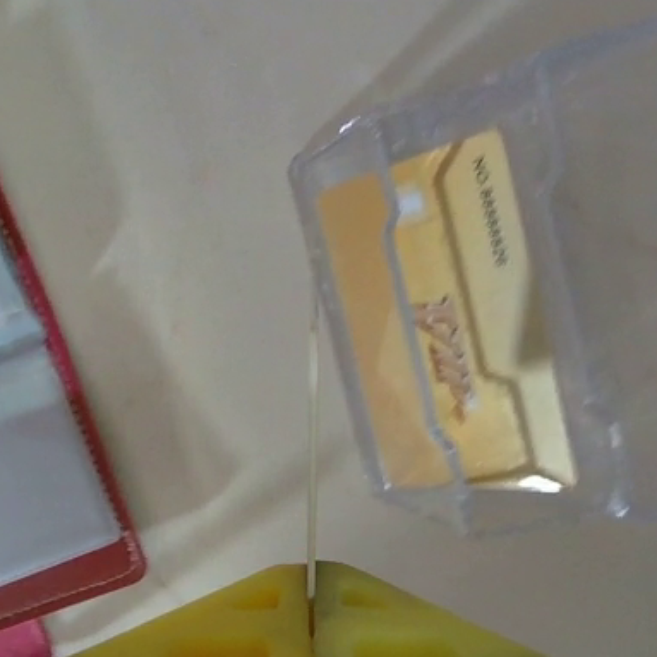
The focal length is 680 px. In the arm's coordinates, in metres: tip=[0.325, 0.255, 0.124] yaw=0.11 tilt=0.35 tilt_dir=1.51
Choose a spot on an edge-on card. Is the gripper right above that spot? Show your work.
Edge-on card: at (311, 445)
Where the gripper would land: (287, 428)
Offset right in the picture ~ 0.007 m
Offset up in the picture ~ -0.006 m
Picture right, in the arm's axes = (cos(yaw), sin(yaw)) = (cos(0.11), sin(0.11)) = (0.994, 0.110)
Picture up, in the arm's axes = (-sin(yaw), cos(yaw)) = (-0.110, 0.994)
Move = offset right * picture right + offset up * picture up = 0.007 * (0.994, 0.110) + (-0.006) * (-0.110, 0.994) = (0.008, -0.005) m
Goal = tip + move = (0.325, 0.255) + (0.008, -0.005) = (0.333, 0.250) m
Length of the move = sqrt(0.008**2 + (-0.005)**2) = 0.009 m
Lined up (within 0.02 m)? 0.009 < 0.02, so yes
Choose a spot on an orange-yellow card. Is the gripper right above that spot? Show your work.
Orange-yellow card: at (443, 340)
Where the gripper would land: (287, 428)
Offset right in the picture ~ 0.038 m
Offset up in the picture ~ 0.028 m
Picture right, in the arm's axes = (cos(yaw), sin(yaw)) = (cos(0.11), sin(0.11)) = (0.994, 0.110)
Picture up, in the arm's axes = (-sin(yaw), cos(yaw)) = (-0.110, 0.994)
Move = offset right * picture right + offset up * picture up = 0.038 * (0.994, 0.110) + 0.028 * (-0.110, 0.994) = (0.035, 0.032) m
Goal = tip + move = (0.325, 0.255) + (0.035, 0.032) = (0.360, 0.287) m
Length of the move = sqrt(0.035**2 + 0.032**2) = 0.047 m
Lined up (within 0.02 m)? 0.047 >= 0.02, so no
